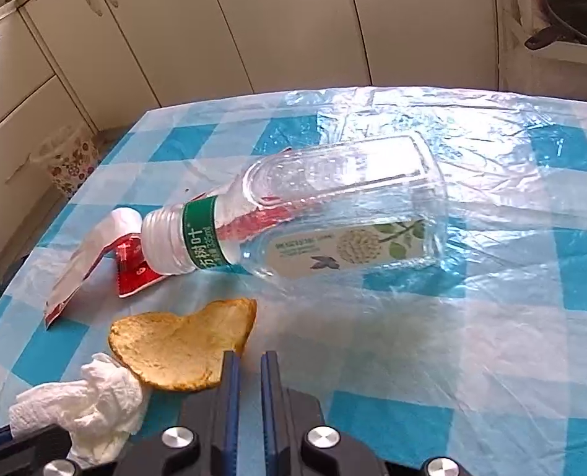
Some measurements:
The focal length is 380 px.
[request] How far away does the point at (110,454) sit from the point where this was shot?
[reply] roughly 14.2 cm
[request] The point at (366,122) is how far from the camera?
[reply] roughly 29.6 cm
[request] What distance separates the point at (150,421) from the camera?
[reply] roughly 16.5 cm
[request] For this image, determine the depth of the point at (325,437).
[reply] roughly 7.7 cm
[request] Could you estimate how far the point at (332,316) is from the camera?
[reply] roughly 18.7 cm
[request] Please report the distance between the lens and the point at (522,183).
[reply] roughly 21.5 cm
